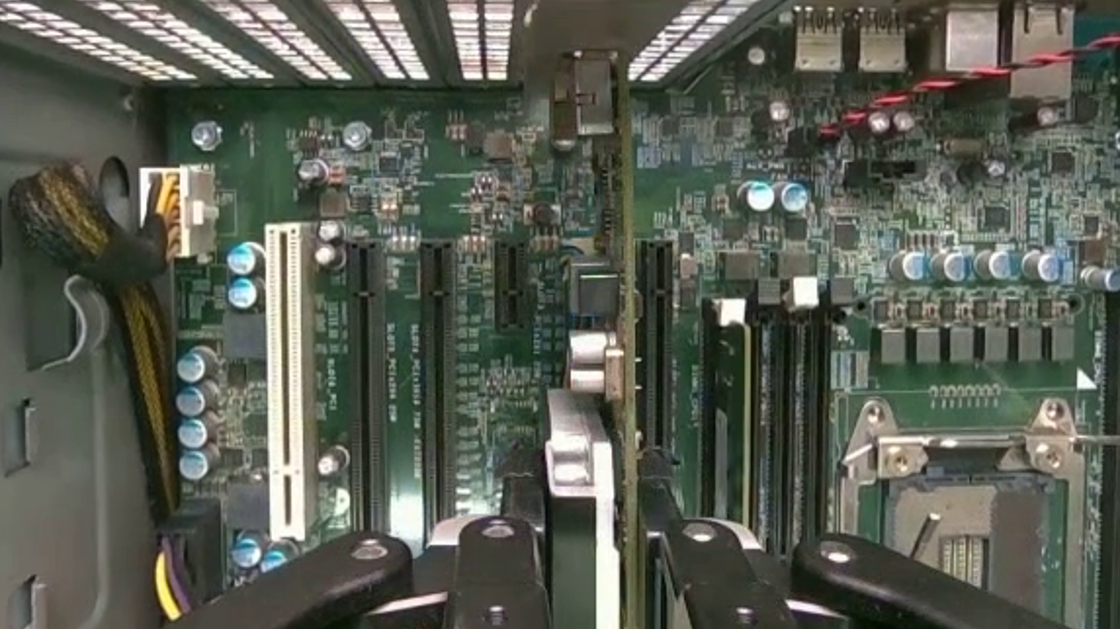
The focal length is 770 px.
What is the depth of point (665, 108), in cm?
22.5
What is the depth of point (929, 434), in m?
0.230
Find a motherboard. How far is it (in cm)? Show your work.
Location: (872, 303)
Endpoints: (177, 276), (1106, 333)
Size in the image = √((1106 − 177)² + (333 − 276)²) = 931 px
Real size ≈ 27.9 cm
Depth = focal length × real size / size in the image = 770 × 27.9 / 931 = 23.1 cm
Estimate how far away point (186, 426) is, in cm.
21.2
